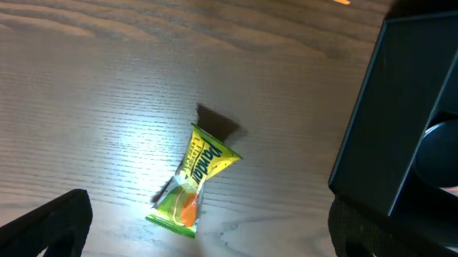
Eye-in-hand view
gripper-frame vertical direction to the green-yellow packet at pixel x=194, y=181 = Down.
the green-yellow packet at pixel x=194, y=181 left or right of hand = Left.
